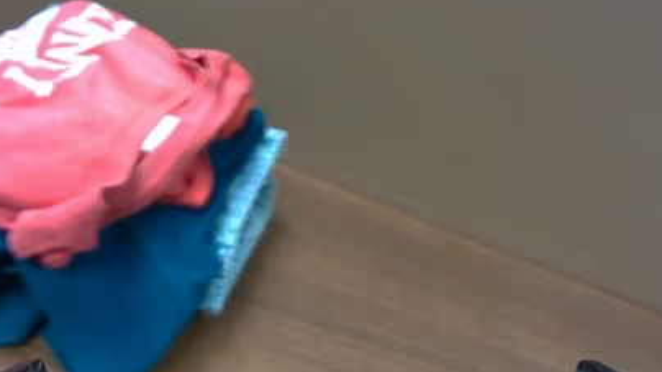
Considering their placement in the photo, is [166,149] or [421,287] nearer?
[166,149]

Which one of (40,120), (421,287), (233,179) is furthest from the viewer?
(421,287)

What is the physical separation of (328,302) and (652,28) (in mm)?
397

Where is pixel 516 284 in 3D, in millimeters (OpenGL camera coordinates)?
(212, -112, -609)

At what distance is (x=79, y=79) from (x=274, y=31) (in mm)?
249

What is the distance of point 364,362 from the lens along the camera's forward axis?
424 mm

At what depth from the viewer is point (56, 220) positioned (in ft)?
0.91

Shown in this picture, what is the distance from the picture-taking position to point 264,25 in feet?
1.85

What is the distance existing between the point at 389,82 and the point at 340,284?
0.22m

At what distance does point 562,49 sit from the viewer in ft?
1.74

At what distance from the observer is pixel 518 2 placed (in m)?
0.52

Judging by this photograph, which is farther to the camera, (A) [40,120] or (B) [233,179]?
(B) [233,179]

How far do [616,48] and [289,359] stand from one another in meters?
0.42

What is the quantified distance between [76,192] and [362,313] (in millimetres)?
273

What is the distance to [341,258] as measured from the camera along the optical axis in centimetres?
52.9

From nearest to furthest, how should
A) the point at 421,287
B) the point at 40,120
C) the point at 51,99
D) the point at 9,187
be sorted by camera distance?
the point at 9,187 < the point at 40,120 < the point at 51,99 < the point at 421,287

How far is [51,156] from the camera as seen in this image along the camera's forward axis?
29.5 cm

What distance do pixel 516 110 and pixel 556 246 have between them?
0.19 m

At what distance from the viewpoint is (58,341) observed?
0.997 ft

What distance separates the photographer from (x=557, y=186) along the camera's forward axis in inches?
23.93

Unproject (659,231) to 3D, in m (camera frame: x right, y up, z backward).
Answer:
(0.380, -0.053, -0.620)

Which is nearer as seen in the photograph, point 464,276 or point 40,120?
point 40,120

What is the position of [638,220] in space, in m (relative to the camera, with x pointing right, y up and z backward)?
(0.352, -0.040, -0.615)
